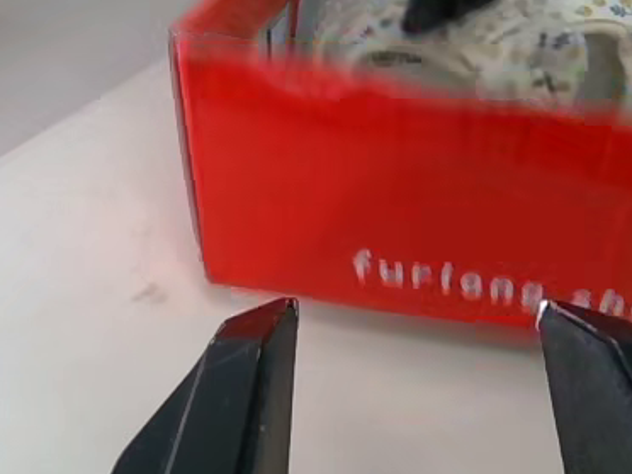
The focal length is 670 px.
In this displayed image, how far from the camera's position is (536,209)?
6.14 inches

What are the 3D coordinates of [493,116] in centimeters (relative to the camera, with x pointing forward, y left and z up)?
(14.5, -3.8, 2.6)

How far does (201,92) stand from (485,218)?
7.4 centimetres

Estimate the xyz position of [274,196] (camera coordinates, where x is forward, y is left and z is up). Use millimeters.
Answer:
(175, 10, 10)

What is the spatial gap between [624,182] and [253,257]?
98mm

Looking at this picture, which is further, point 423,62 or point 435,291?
point 423,62

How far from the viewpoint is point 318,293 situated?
0.19 metres

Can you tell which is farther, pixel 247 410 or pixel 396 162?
pixel 396 162

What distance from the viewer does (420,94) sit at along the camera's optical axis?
149 millimetres

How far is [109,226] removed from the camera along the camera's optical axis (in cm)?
24.2

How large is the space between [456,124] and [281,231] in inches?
2.24

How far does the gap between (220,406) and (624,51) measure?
20.1 cm

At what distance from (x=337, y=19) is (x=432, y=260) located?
0.11m

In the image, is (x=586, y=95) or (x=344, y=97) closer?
(x=344, y=97)

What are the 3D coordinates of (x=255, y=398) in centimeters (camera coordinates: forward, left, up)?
(6.9, 0.6, -1.7)

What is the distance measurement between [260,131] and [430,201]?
0.145 feet

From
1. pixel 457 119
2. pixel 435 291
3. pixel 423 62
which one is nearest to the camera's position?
pixel 457 119

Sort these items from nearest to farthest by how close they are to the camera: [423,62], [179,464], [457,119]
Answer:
[179,464] < [457,119] < [423,62]

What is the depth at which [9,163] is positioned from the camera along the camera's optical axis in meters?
0.27

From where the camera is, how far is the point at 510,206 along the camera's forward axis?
157mm

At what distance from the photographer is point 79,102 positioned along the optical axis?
0.30 m

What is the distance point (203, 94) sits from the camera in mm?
164

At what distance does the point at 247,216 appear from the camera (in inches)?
7.16
